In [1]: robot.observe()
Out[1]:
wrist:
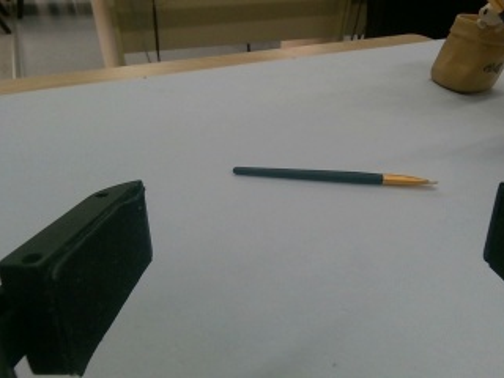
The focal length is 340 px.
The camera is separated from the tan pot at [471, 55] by 371 mm.
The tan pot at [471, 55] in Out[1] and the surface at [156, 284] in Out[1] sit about 412 mm from each other.
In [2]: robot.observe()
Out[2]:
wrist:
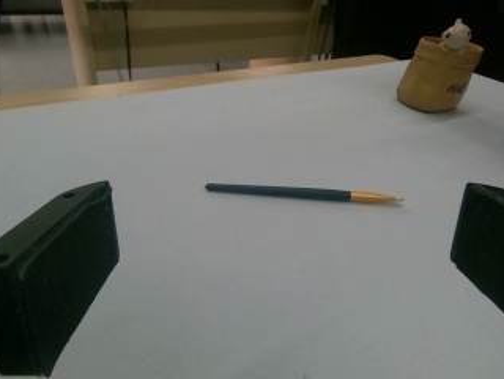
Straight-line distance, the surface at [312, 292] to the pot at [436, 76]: 345 mm.
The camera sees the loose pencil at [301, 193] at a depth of 256 mm.
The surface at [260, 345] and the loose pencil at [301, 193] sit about 122 mm from each other.
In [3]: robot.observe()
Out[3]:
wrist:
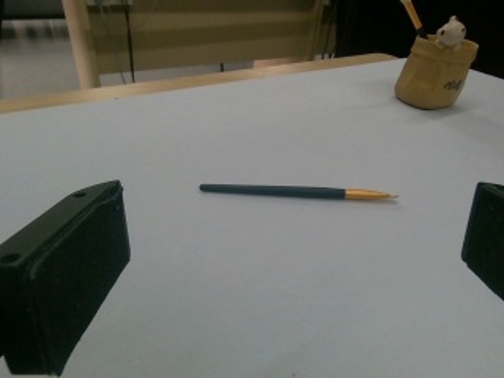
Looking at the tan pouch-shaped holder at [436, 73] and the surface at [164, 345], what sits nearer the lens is the surface at [164, 345].
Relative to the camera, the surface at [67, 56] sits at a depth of 2670 mm.
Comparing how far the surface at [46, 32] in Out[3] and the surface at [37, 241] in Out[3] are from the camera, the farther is the surface at [46, 32] in Out[3].
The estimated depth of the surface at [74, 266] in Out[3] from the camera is 69 mm.
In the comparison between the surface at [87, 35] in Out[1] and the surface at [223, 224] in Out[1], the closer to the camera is the surface at [223, 224] in Out[1].
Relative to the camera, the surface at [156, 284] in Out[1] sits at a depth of 177 mm.
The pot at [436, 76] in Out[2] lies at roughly 408 mm from the camera.
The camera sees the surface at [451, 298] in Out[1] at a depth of 173 mm.
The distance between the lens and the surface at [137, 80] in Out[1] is 373 mm.
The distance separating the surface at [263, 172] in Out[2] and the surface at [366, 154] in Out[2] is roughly 111 mm.
